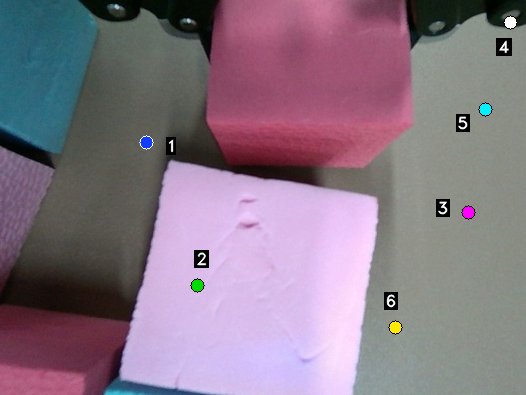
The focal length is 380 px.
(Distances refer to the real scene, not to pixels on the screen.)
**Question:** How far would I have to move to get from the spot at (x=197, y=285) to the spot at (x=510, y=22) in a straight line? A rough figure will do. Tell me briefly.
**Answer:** My estimate is 11cm.

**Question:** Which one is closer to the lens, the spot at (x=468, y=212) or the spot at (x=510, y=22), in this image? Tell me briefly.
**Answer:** The spot at (x=510, y=22) is the nearer one.

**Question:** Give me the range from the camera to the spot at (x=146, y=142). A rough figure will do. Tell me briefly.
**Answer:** The camera is 17cm from the spot at (x=146, y=142).

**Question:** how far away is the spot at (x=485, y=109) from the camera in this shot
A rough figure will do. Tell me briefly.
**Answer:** Roughly 18cm.

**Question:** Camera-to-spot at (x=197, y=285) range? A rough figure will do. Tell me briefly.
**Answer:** It's about 10cm away.

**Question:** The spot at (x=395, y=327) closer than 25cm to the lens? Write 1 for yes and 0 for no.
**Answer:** 1

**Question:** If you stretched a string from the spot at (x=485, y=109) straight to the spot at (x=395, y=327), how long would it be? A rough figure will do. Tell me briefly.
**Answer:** I'd say 11cm.

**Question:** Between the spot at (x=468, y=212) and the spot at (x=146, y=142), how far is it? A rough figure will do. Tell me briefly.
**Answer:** Close to 15cm.

